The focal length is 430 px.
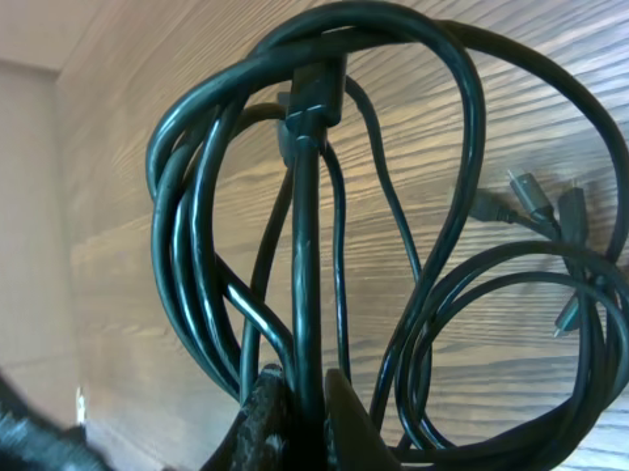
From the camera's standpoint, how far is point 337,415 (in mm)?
71

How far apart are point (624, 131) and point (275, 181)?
0.876ft

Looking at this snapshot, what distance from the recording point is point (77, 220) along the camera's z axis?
868 mm

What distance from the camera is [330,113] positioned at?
89 millimetres

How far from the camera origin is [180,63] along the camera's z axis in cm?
51.8

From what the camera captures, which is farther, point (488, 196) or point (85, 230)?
point (85, 230)

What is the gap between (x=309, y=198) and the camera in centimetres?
8.4

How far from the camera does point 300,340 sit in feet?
0.261

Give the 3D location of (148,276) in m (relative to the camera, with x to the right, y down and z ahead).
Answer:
(-0.240, 0.060, 0.618)

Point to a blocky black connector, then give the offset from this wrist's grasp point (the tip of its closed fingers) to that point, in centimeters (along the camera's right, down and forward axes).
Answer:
(311, 92), offset (-0.1, -6.4, -0.7)

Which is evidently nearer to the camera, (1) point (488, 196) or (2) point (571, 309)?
(2) point (571, 309)

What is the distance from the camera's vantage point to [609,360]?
18.2 centimetres

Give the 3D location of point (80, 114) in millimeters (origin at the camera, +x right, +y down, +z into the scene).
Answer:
(-453, -235, 821)

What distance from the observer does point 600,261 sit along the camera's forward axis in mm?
184

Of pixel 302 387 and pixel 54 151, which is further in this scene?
pixel 54 151

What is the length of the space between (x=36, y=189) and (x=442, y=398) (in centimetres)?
96.5

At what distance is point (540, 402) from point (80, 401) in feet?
3.174

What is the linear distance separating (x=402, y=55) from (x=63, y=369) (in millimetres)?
954
